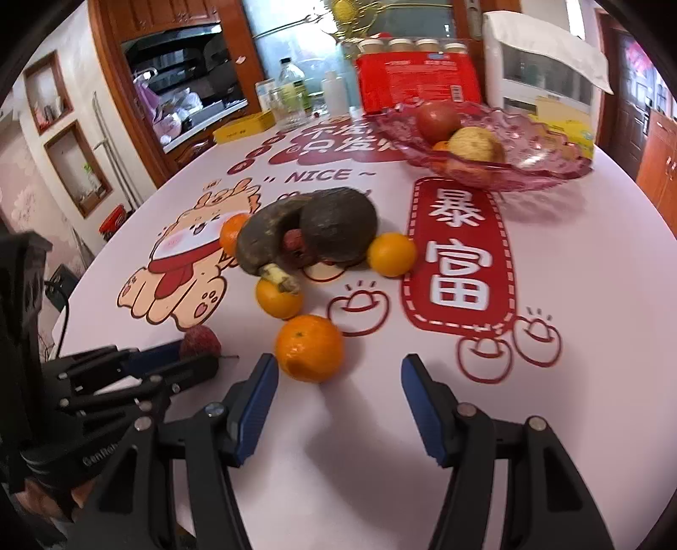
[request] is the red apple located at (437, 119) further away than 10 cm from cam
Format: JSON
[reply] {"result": true}
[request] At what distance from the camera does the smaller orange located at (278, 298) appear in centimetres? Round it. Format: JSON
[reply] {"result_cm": 17}
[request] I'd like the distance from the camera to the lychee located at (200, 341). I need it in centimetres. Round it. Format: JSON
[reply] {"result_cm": 15}
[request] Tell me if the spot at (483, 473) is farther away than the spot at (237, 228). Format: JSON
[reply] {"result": false}
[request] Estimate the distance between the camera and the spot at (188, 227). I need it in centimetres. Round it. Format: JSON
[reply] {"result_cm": 32}
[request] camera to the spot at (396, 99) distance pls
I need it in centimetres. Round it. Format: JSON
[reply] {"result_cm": 44}
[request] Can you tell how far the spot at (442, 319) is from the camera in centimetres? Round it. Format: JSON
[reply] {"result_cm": 16}
